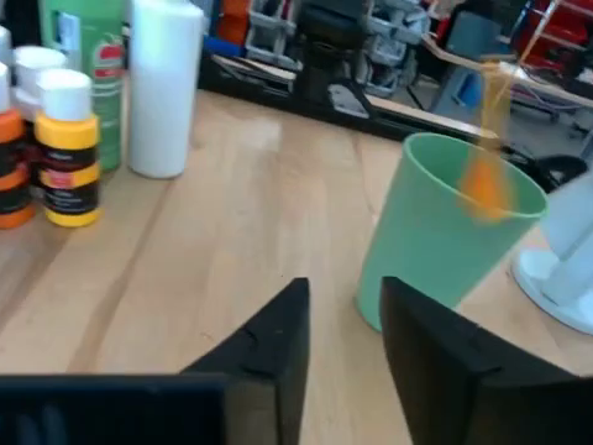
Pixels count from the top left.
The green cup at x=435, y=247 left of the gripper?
no
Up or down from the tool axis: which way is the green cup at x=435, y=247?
down
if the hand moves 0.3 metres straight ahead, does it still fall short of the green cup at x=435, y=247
no
